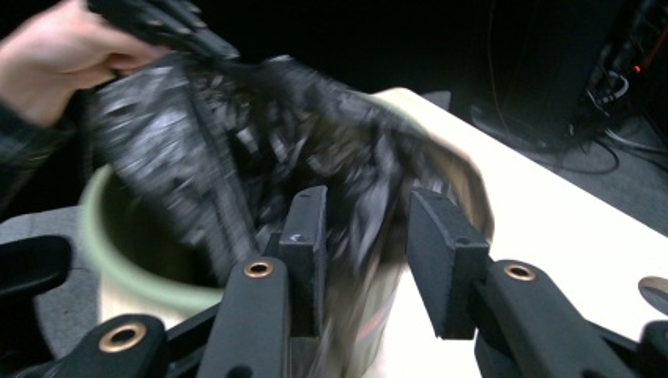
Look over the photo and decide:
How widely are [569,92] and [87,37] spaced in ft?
5.489

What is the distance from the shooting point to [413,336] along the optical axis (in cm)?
32.2

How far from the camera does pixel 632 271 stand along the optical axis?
0.365 m

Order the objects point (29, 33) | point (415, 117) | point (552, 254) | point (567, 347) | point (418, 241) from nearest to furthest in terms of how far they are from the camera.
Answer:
1. point (567, 347)
2. point (418, 241)
3. point (29, 33)
4. point (552, 254)
5. point (415, 117)

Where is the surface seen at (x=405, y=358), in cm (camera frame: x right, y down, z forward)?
(6.5, 15.3, 30.7)

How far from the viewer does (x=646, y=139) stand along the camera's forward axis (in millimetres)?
1697

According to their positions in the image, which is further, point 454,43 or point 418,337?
point 454,43

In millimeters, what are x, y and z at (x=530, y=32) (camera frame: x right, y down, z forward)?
(806, -642, 1392)

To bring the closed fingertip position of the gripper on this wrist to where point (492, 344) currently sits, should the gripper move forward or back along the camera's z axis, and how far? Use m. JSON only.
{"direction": "back", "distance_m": 0.048}

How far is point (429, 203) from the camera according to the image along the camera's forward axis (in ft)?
0.298

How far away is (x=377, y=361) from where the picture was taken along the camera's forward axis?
307 millimetres

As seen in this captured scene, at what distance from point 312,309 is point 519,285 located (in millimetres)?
42

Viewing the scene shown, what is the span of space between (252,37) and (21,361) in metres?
1.051

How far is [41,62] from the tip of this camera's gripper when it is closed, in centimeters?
33.9

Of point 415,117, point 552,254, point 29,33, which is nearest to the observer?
point 29,33

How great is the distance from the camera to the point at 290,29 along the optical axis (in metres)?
1.222

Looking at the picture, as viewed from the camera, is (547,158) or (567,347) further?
(547,158)

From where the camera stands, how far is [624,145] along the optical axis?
1.676 metres

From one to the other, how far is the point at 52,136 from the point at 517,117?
5.762 feet

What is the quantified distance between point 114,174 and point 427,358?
0.291 metres

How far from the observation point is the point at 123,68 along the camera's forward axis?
316 mm

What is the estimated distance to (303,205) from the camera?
0.301 ft

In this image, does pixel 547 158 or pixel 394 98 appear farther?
pixel 547 158

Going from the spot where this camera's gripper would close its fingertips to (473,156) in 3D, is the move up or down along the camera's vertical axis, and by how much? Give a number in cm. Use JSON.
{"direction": "up", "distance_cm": 5.7}

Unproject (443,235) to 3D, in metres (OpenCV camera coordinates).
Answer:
(0.025, 0.010, 0.077)

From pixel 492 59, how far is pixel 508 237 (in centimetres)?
140.6

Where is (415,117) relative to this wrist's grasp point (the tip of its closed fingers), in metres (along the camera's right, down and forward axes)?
(0.142, -0.138, 0.519)
